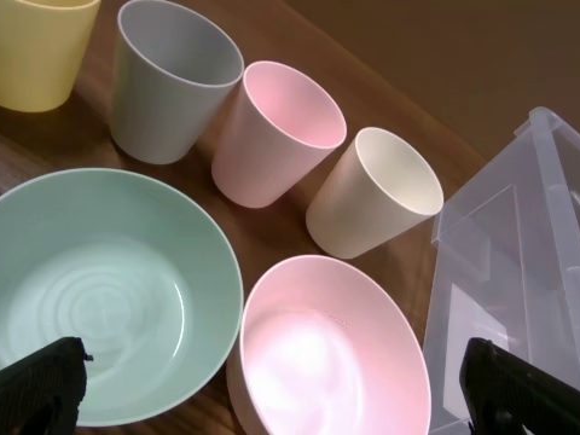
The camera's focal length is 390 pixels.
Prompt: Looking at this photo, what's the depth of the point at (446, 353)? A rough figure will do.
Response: 29 cm

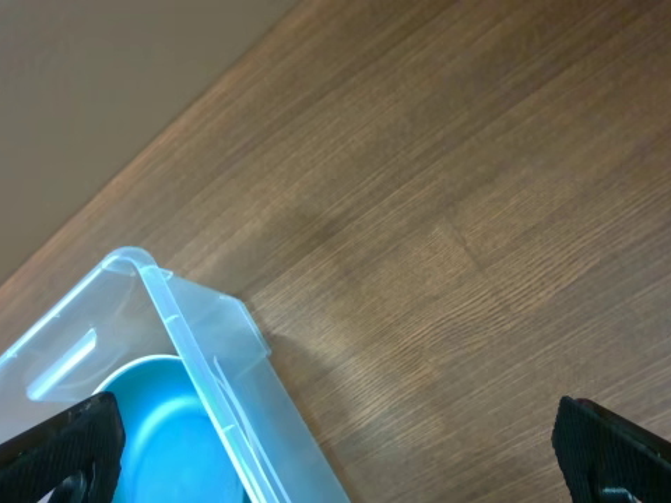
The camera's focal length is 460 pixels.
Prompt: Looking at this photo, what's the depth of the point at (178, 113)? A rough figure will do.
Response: 51 cm

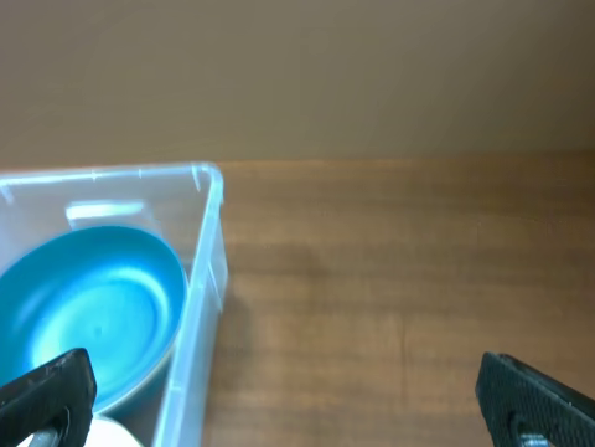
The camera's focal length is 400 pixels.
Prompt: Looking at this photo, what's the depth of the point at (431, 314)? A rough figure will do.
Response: 43 cm

